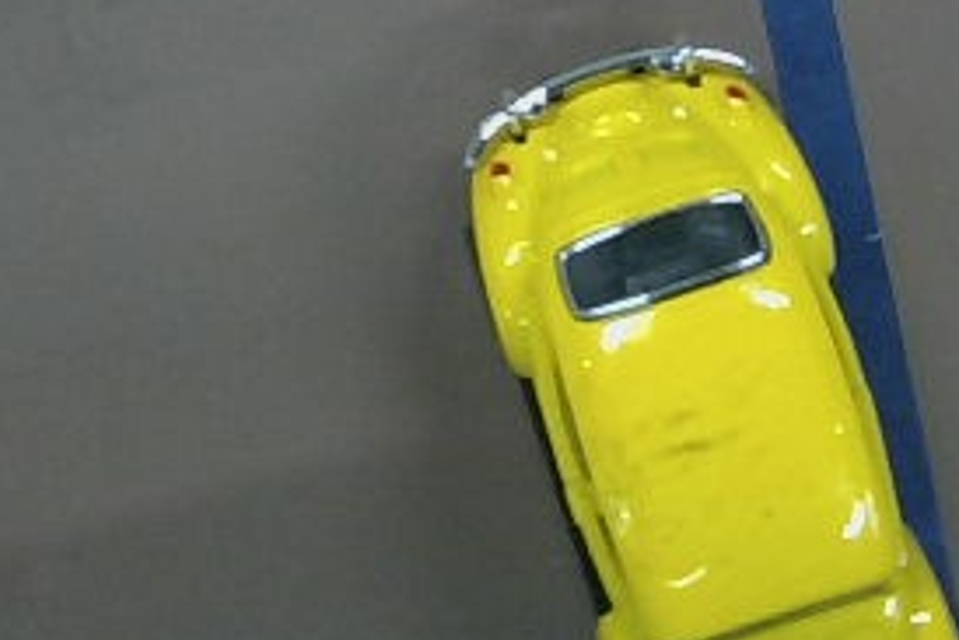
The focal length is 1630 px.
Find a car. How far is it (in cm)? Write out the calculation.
Pixel: (652, 250)
Edges: (557, 481), (867, 381)
Size in pixels = √((867 − 557)² + (481 − 381)²) = 326 px
True size ≈ 4.2 cm
Depth = focal length × true size / size in pixels = 1630 × 4.2 / 326 = 21.0 cm
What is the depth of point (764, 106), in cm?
22.0
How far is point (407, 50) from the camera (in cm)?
23.1
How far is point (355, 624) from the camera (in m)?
0.24
